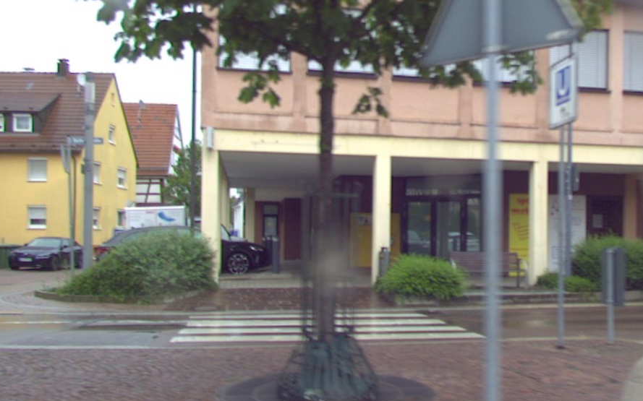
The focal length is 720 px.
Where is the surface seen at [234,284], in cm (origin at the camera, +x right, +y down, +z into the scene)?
(-209, 201, 1802)

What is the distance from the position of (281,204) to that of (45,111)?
17.4m

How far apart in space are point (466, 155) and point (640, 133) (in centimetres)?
468

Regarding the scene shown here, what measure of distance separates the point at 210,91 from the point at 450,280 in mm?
6712

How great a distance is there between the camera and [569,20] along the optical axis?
3071mm

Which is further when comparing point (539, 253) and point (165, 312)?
point (539, 253)

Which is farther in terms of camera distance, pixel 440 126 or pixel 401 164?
pixel 401 164

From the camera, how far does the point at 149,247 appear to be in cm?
1505

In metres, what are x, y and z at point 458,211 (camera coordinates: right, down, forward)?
(4.21, 0.32, 21.67)

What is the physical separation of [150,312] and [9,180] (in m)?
34.6

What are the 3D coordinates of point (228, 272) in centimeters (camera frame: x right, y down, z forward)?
(-247, 192, 2001)

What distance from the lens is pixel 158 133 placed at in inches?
2460

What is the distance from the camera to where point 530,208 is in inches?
690

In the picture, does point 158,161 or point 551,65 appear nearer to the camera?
point 551,65

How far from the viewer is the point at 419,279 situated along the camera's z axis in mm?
14427

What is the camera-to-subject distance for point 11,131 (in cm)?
4567

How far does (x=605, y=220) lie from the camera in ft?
70.0

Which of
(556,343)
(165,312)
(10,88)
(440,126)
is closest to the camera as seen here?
(556,343)

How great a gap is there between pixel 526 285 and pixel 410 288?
4.49 meters

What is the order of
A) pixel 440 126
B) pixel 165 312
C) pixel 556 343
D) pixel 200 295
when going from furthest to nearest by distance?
pixel 440 126 → pixel 200 295 → pixel 165 312 → pixel 556 343

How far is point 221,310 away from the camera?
45.3 ft

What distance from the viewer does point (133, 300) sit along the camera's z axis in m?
14.4

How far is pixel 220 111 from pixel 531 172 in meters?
9.04
